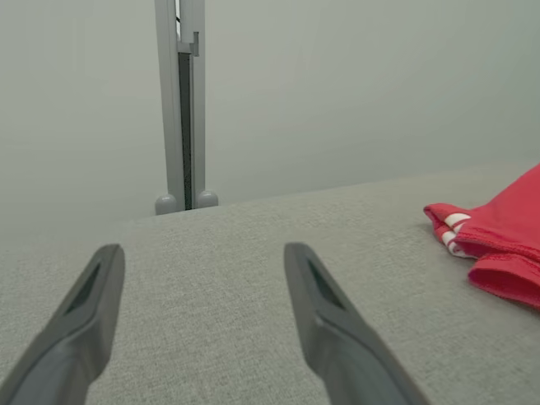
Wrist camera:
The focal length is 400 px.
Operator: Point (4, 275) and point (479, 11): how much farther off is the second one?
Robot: 0.528 meters
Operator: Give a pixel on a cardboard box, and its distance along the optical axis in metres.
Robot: cardboard box not visible
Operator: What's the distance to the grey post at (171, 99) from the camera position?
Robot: 0.644 meters
